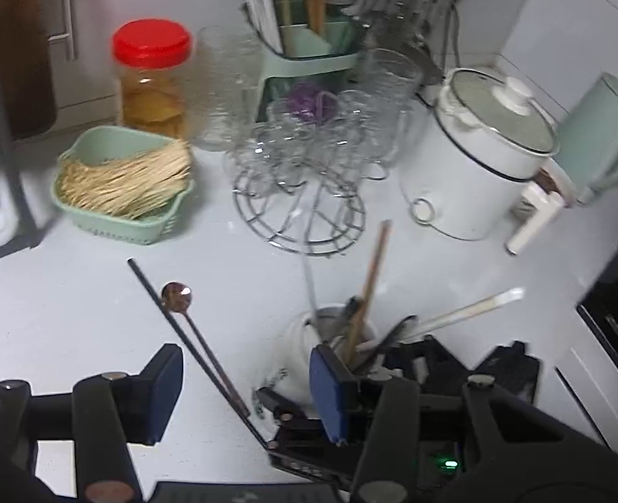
1. Say which is more distant from the camera: the black chopstick near column 156, row 292 or the green chopstick holder near column 304, row 37.
green chopstick holder
2. Say which is more distant from the camera: the spot at column 283, row 345 or the white cooker near column 484, row 155.
white cooker near column 484, row 155
3. Say which is more distant from the camera: the spot at column 594, row 390 or the spot at column 120, row 265.
spot at column 594, row 390
4. Say which is more distant from the camera: the spot at column 157, row 230 or the spot at column 242, row 467.
spot at column 157, row 230
5. Is the red-lidded jar near column 152, row 74 at less than 70 cm from the camera? (Y/N)
Y
6. What is the depth value of the spot at column 44, row 169, in cm? Roughly is fine. Digits only.
51
7. Measure the white cooker near column 484, row 155 to the green chopstick holder near column 304, row 37, straight line. (in cm) Roughly is fine. Digits only.
28
